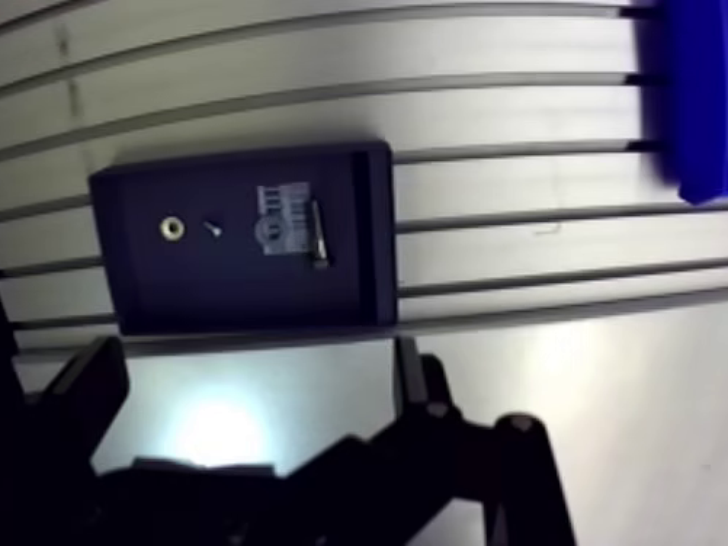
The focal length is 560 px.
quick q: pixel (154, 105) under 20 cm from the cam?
No

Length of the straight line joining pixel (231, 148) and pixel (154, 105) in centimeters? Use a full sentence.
The Euclidean distance from pixel (231, 148) to pixel (154, 105) measures 7 cm.

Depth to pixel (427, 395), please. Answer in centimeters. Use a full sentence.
The depth of pixel (427, 395) is 14 cm.

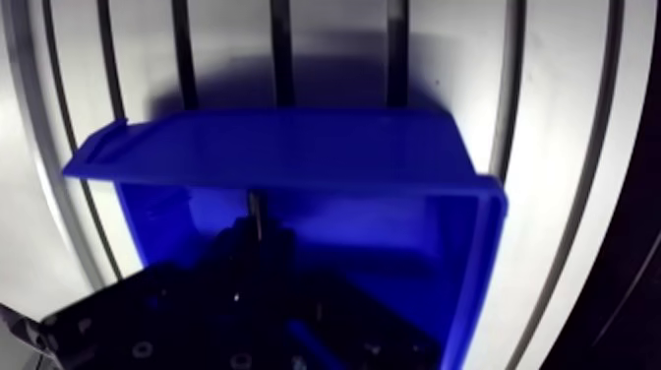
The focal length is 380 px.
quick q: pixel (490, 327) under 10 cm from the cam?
No

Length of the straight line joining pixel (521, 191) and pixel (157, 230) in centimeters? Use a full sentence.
The Euclidean distance from pixel (521, 191) to pixel (157, 230) measures 19 cm.

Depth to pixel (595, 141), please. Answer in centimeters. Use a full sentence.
The depth of pixel (595, 141) is 15 cm.

